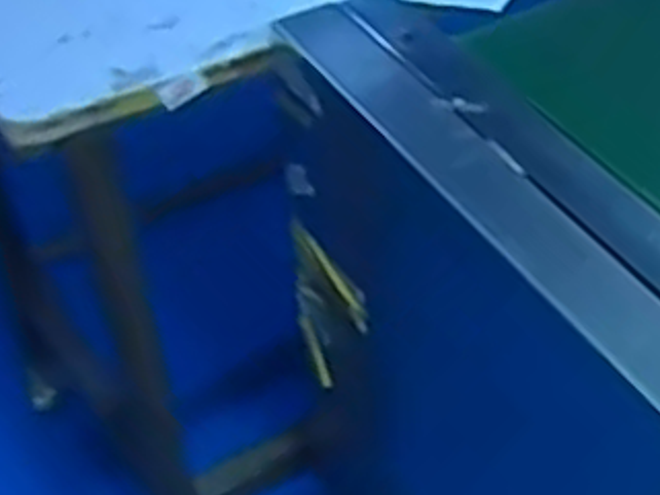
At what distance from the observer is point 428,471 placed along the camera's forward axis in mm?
1418

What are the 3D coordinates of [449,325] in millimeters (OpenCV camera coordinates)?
(127, 83, 1311)

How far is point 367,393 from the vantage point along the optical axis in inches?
50.65

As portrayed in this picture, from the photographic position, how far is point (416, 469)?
1424mm

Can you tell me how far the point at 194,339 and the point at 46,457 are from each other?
9.25 inches

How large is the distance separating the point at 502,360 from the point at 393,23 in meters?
0.579

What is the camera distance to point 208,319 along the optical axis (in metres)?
1.688

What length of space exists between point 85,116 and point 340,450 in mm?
622

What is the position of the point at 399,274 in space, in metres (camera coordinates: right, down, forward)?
(0.072, 0.027, 1.265)

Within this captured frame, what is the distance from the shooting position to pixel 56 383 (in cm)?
166.4

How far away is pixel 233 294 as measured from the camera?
1.678 metres

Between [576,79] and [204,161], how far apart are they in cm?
72.8

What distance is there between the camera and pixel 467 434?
54.71 inches

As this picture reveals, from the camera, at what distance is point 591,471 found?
1.430 m

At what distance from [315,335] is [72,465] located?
0.770m

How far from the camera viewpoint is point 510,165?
72.2 centimetres

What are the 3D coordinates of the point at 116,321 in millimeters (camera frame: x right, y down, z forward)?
(-265, 93, 1647)
